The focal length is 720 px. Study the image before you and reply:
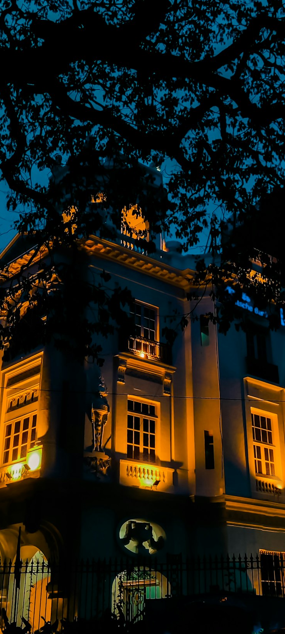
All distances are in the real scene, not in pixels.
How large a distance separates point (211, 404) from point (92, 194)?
41.4 feet

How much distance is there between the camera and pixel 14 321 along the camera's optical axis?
44.2 ft

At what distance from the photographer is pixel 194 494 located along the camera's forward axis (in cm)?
2309

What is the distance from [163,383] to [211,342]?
2.27 metres

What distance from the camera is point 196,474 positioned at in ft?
77.2

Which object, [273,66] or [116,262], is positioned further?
[116,262]

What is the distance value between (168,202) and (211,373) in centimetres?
1234

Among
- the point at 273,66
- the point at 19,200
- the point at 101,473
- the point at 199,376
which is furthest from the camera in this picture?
the point at 199,376

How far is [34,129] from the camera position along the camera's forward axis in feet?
42.8

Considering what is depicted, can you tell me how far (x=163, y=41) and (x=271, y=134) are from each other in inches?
104

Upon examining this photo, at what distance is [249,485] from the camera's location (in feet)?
76.8

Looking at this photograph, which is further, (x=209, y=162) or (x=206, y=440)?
(x=206, y=440)

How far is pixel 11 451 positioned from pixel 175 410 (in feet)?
17.8

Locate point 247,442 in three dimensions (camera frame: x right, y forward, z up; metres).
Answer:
(3.47, 24.01, -4.12)

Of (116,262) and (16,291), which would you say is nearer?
(16,291)

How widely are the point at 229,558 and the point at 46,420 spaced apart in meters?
7.19

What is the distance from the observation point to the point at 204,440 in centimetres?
2380

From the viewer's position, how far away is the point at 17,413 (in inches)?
917

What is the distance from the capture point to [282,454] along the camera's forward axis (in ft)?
82.9

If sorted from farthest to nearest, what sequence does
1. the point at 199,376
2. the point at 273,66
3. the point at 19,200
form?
the point at 199,376 → the point at 19,200 → the point at 273,66

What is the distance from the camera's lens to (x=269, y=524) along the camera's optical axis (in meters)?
23.6

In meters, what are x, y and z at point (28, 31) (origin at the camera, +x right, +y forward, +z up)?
(-2.04, 12.67, 5.10)

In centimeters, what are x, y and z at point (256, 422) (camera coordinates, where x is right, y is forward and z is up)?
(395, 2512, -363)
